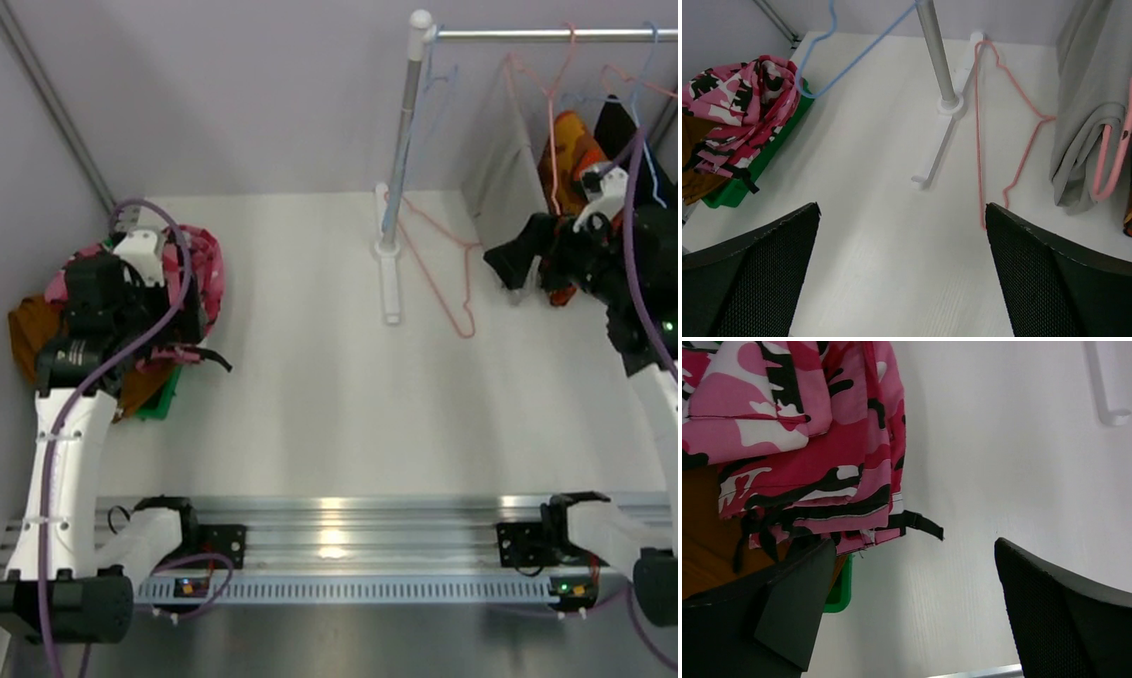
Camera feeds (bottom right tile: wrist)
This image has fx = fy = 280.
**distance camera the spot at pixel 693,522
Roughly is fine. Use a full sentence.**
Relative to the camera, the spot at pixel 693,522 sits at a depth of 11 inches.

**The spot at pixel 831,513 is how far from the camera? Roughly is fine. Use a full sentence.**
The spot at pixel 831,513 is at a depth of 10 inches.

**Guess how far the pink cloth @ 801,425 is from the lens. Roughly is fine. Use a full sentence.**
The depth of the pink cloth @ 801,425 is 11 inches.

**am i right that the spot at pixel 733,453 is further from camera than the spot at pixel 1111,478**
No

